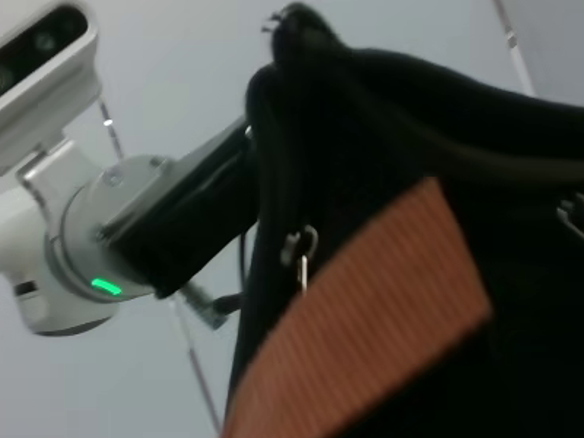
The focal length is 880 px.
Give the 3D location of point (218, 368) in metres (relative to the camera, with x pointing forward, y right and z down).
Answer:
(0.775, -0.065, 0.131)

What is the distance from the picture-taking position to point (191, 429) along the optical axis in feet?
2.499

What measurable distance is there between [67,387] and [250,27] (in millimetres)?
357

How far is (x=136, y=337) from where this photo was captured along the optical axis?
2.492 ft

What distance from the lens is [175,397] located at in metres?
0.762

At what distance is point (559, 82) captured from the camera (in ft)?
2.704

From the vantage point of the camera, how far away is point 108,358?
75.3 cm

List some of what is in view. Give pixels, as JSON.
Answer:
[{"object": "orange strap", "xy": [345, 349]}]

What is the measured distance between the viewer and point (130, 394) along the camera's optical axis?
754mm

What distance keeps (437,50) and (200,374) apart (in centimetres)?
38.3

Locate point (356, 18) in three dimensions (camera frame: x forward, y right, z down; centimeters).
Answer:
(84.6, 6.2, -19.1)

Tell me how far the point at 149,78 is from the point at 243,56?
8.7cm

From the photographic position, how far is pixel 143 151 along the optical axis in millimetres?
781

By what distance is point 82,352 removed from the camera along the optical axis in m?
0.749

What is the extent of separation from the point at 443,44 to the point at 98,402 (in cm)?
46.2
